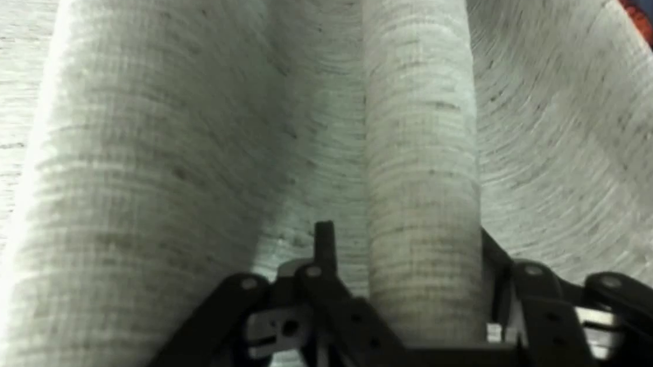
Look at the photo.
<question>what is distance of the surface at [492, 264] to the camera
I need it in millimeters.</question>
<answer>around 135 mm</answer>
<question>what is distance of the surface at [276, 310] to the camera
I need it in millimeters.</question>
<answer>around 114 mm</answer>
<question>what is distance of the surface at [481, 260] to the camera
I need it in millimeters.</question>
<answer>around 137 mm</answer>
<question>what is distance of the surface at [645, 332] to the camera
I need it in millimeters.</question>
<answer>around 104 mm</answer>
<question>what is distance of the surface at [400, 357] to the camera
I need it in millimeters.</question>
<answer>around 82 mm</answer>
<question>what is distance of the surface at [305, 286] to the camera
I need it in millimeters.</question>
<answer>around 116 mm</answer>
